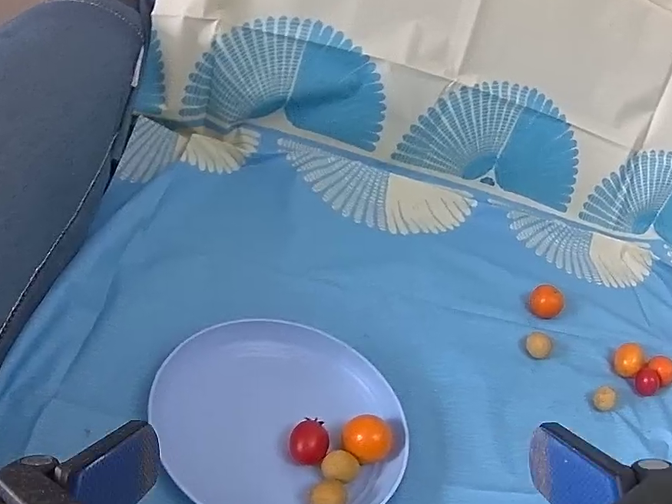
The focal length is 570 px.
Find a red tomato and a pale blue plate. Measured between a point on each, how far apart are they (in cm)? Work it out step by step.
Red tomato: pixel (309, 441), depth ≈ 39.7 cm
Pale blue plate: pixel (226, 383), depth ≈ 43.3 cm
Gap across the image ≈ 7.5 cm
Depth gap = 43.3 - 39.7 = 3.6 cm
Total distance = sqrt(gap across the image^2 + depth gap^2) = sqrt(7.5^2 + 3.6^2) = 8.3 cm
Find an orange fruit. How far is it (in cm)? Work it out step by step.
Position in the image: (366, 437)
Edge pixels: (341, 439), (395, 439)
Apparent size = 395 - 341 = 54 px
Actual size ≈ 4.0 cm
Distance = focal length * actual size / apparent size = 570 * 4.0 / 54 = 42.2 cm
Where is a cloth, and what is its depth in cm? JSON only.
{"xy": [441, 253], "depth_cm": 65.1}
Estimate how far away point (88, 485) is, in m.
0.10
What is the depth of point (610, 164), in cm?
75.7
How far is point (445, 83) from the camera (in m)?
0.68
